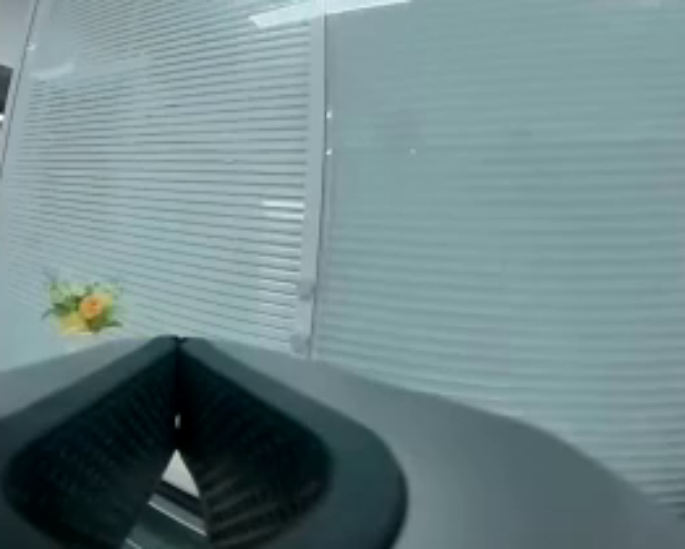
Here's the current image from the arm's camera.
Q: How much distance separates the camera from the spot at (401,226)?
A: 27.0 in
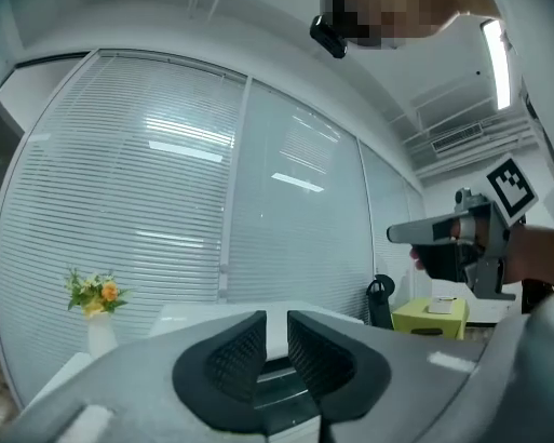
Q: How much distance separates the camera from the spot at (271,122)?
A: 35.1 in
